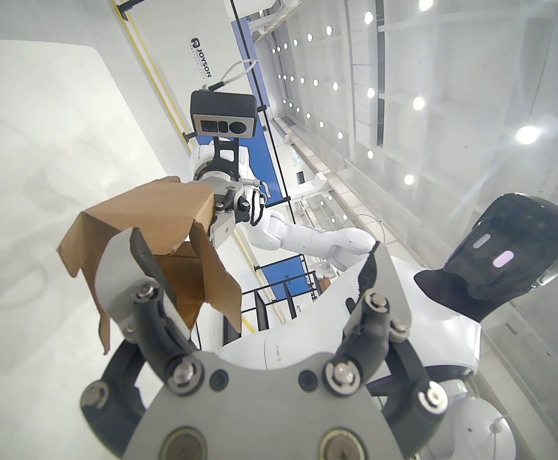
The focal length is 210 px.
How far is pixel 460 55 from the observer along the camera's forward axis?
8.107ft

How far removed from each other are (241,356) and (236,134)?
1.861 ft

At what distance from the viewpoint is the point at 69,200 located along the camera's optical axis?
306 millimetres

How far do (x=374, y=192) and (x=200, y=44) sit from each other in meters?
4.68

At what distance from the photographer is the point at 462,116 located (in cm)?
274.8

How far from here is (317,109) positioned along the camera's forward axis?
241.32 inches

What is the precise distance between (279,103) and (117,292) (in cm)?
792.6

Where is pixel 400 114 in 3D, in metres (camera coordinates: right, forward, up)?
(2.520, 3.785, 2.245)

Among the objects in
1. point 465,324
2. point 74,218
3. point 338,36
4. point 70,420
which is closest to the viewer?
point 70,420

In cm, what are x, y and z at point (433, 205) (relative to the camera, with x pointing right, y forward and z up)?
(315.4, 382.9, 53.2)

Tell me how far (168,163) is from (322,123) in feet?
18.08

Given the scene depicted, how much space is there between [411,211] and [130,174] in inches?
204.65

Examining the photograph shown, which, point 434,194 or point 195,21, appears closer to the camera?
point 195,21

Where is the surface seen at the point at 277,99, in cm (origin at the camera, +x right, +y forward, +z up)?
(35.1, 663.7, 436.4)

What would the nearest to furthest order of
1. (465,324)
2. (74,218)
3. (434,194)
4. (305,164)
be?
(74,218) < (465,324) < (434,194) < (305,164)

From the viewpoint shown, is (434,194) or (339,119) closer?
(434,194)

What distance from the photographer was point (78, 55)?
392mm

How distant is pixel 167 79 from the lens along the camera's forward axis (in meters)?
2.39

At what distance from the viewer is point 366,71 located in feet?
13.51

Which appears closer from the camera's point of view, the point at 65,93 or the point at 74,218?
the point at 74,218

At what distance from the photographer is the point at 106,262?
7.9 centimetres

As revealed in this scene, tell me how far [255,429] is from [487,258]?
1.830 ft

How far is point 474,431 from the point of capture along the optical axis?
27.0cm
